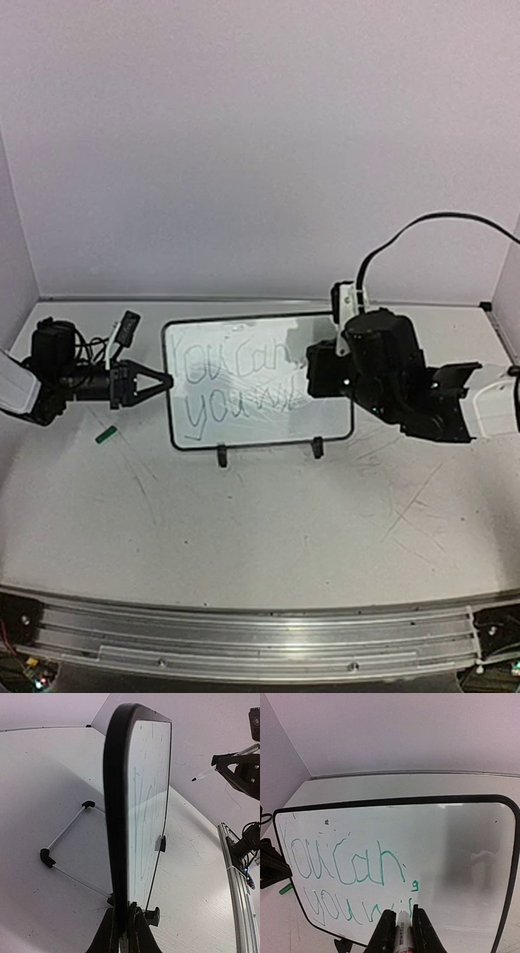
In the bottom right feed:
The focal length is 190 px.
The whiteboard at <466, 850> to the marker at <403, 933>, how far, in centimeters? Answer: Close to 9.1 cm.
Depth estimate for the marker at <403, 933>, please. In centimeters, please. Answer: That's 7.1 cm.
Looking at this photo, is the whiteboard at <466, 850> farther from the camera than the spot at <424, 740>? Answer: Nope.
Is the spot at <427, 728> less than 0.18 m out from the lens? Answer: Nope.
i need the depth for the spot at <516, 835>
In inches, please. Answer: The depth is 4.7 in.
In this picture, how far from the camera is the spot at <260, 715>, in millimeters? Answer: 493 mm or so.
